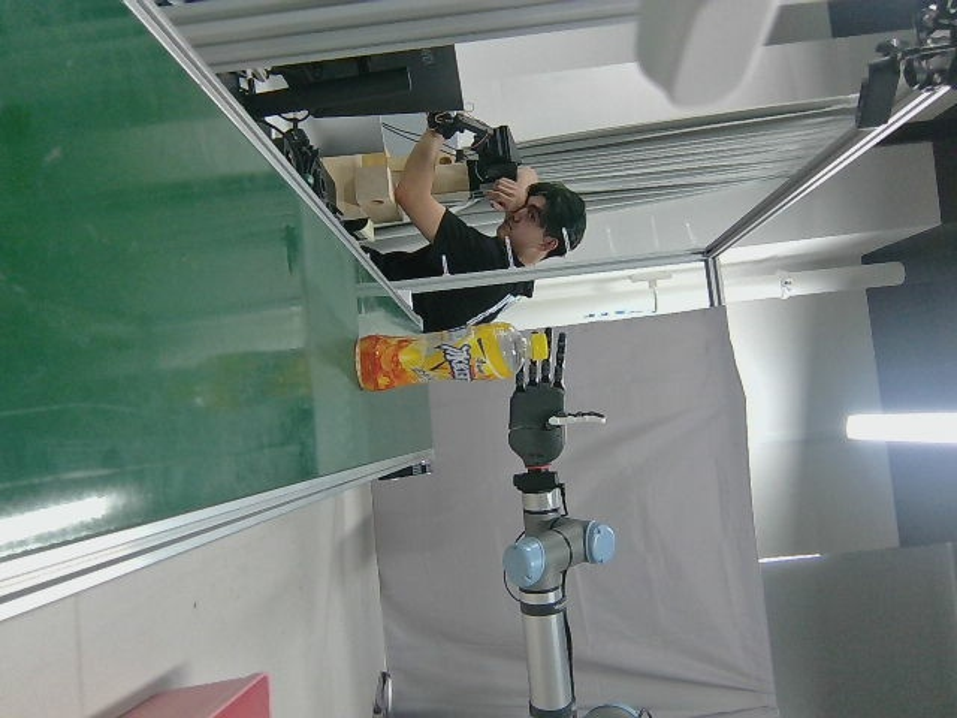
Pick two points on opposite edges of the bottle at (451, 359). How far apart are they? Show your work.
Real size ≈ 5.7 cm
Endpoints: (449, 332), (454, 379)
Size in pixels = √((454 - 449)² + (379 - 332)²) = 47 px
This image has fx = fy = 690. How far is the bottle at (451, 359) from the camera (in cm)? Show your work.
Depth = focal length × real size / size in pixels = 690 × 5.7 / 47 = 83.7 cm
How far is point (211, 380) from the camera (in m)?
0.386
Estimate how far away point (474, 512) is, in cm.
168.5
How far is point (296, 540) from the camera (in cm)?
111.0
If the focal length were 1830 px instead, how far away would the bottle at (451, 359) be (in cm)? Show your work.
Depth = focal length × real size / size in pixels = 1830 × 5.7 / 47 = 221.9 cm
